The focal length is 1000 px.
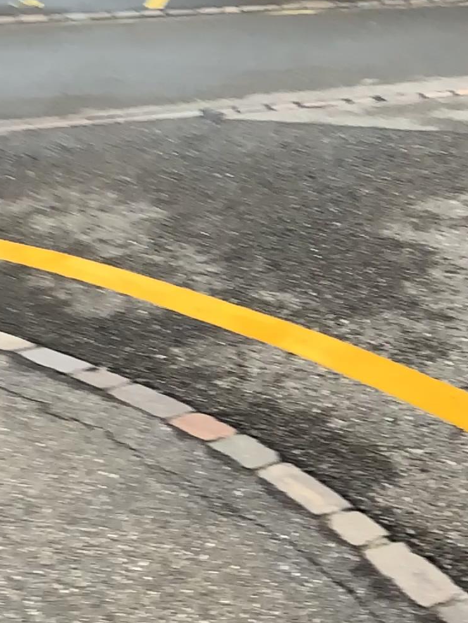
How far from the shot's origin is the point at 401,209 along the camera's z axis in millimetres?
4130

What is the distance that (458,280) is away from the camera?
341 cm

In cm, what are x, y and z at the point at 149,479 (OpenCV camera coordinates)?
(-20, 39, 233)

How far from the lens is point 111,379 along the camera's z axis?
9.27ft

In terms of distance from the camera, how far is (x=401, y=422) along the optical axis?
2.56 m

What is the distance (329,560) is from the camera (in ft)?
6.61

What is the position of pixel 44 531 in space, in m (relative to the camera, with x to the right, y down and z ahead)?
(-0.40, 0.47, 2.16)

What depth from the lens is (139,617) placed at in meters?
1.89

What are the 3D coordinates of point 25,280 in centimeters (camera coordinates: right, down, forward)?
(-74, -11, 363)

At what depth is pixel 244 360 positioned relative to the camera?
293 cm

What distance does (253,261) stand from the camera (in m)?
3.68

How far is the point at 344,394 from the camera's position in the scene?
2.71m

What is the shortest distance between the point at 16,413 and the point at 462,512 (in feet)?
3.89
